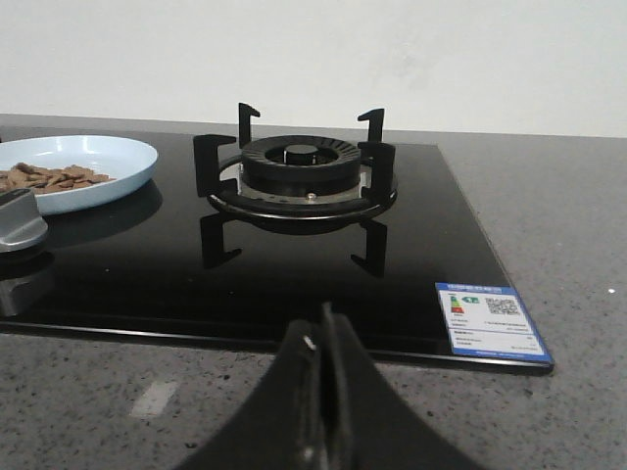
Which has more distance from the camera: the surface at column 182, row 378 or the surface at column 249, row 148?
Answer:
The surface at column 249, row 148
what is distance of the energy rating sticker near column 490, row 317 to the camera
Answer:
Around 25.9 centimetres
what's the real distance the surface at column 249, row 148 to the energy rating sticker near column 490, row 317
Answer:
Around 27.2 centimetres
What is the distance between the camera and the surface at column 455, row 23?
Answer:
Around 64.6 centimetres
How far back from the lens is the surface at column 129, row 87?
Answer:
Around 71.9 centimetres
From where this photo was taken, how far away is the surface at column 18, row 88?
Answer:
Around 73.1 centimetres
